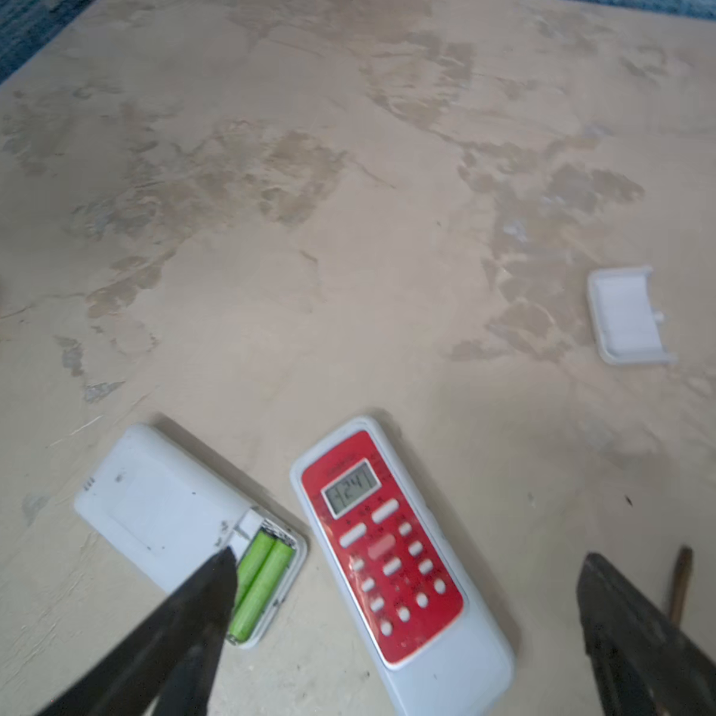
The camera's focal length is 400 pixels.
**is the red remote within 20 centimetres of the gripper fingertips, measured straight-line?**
Yes

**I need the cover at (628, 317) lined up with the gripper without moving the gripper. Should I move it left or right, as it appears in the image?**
Left

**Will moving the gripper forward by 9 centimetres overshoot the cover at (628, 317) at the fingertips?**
No

